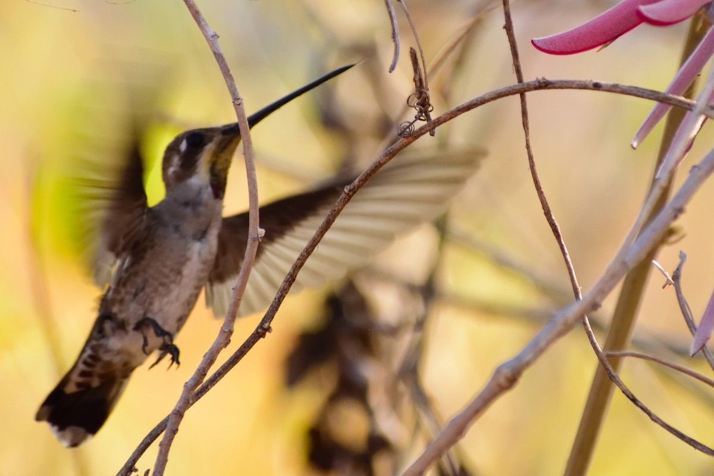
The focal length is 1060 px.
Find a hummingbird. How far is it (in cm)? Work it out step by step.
Pixel: (213, 254)
Edges: (35, 418), (478, 150)
Size in pixels = √((478 − 35)² + (418 − 150)²) = 518 px
True size ≈ 11.5 cm
Depth = focal length × true size / size in pixels = 1060 × 11.5 / 518 = 23.5 cm
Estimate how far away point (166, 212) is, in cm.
23.7
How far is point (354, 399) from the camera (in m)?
0.288
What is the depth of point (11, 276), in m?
0.299
